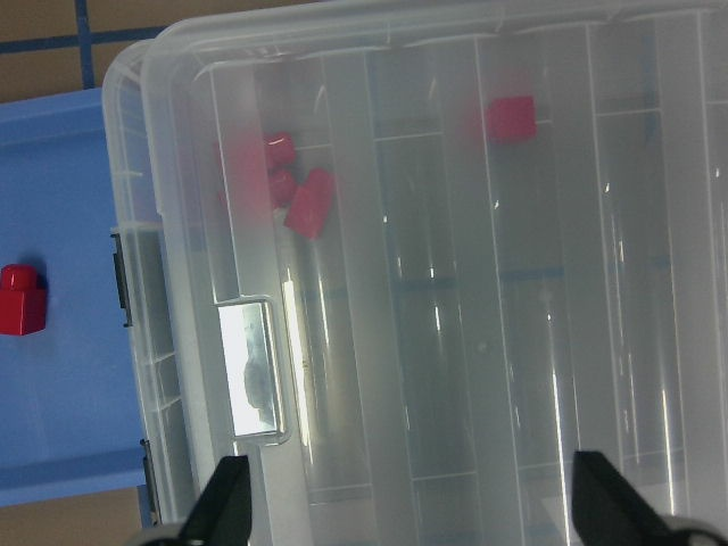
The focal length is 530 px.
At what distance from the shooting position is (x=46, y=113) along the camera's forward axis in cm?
41.9

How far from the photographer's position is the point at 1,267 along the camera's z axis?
18.09 inches

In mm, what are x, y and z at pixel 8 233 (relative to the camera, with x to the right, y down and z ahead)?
(-311, -36, 457)

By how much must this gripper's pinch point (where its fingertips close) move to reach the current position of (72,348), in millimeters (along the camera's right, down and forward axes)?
(-272, 7, 305)

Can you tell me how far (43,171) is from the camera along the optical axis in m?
0.452

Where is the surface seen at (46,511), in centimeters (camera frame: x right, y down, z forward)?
(-28.9, 21.3, 47.3)

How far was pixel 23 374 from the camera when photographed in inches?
18.34

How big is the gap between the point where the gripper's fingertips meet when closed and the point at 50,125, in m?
0.425

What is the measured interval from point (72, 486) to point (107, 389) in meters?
0.086

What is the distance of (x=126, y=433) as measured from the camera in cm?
47.0

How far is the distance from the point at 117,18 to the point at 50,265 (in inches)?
8.62

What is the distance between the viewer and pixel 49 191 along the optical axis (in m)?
0.454

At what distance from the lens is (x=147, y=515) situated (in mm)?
475

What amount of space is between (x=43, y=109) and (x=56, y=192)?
7.1cm

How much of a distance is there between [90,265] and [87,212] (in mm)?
46

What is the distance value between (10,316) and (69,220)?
9.3 centimetres

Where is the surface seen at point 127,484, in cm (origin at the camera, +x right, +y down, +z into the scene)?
(-20.7, 18.1, 45.5)

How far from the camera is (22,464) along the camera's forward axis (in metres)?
0.473

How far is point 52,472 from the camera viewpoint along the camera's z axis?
18.28 inches

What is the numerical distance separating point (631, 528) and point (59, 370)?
1.589 ft

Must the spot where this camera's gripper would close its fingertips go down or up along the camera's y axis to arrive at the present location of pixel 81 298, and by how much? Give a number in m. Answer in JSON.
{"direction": "up", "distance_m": 0.037}
